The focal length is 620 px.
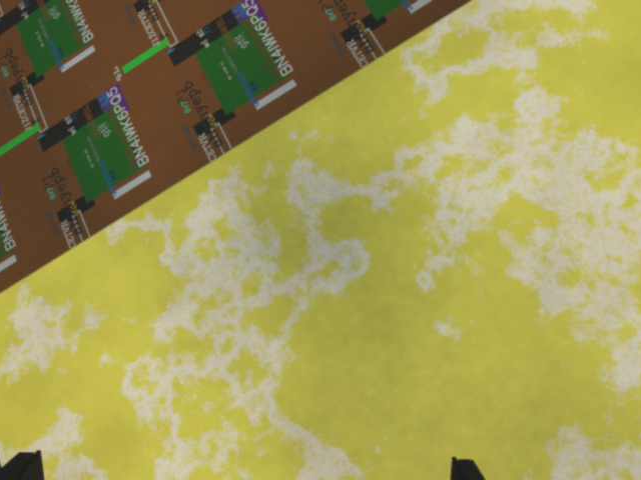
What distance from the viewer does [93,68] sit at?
133.6 cm

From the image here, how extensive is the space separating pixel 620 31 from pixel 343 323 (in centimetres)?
21.9

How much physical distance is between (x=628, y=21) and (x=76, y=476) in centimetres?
40.7

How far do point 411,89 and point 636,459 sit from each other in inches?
8.85

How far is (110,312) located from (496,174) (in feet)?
0.802

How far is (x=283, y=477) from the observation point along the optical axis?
13.07 inches

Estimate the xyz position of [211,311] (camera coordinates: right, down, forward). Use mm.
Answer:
(-64, 42, 364)

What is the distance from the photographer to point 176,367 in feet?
1.187

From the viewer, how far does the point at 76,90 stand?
1.335 meters

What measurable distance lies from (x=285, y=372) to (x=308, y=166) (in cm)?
12.1

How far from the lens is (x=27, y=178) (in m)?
1.318

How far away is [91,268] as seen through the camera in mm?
392

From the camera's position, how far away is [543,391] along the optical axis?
309 mm

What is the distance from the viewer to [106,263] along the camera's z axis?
390 millimetres

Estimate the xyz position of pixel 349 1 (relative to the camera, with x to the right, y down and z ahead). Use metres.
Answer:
(0.056, -0.467, 1.207)

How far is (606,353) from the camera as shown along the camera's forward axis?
305 millimetres

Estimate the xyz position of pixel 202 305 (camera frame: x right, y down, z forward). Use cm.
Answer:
(-7.0, 3.9, 36.6)
